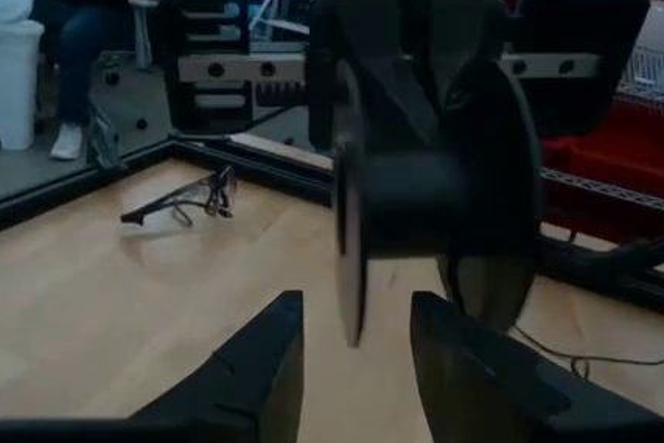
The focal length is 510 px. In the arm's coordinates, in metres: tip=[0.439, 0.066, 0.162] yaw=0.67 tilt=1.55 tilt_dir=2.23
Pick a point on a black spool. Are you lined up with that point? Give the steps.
Black spool: pixel (434, 199)
Spot straight below the gripper: below the image
Error right in the image ≈ 0.012 m
Error up in the image ≈ 0.013 m
Image right, in the arm's axes = (cos(yaw), sin(yaw)) = (cos(0.67), sin(0.67)) = (0.784, 0.621)
Image up, in the arm's axes = (-sin(yaw), cos(yaw)) = (-0.621, 0.784)
Move = error right · image right + error up · image up = 0.012 · (0.784, 0.621) + 0.013 · (-0.621, 0.784) = (0.001, 0.018) m
Target = tip + move = (0.439, 0.066) + (0.001, 0.018) = (0.440, 0.084) m
Distance to move = √(0.001² + 0.018²) = 0.018 m
Lined up (within 0.02 m)? 0.018 < 0.02, so yes
